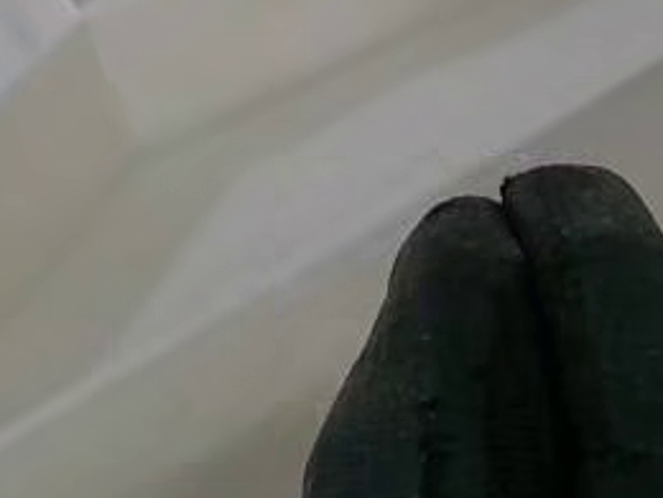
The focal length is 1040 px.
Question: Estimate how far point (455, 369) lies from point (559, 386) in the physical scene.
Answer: 7 mm

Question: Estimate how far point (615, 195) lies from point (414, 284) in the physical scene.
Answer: 20 mm

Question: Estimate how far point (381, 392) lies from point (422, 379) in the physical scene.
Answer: 4 mm

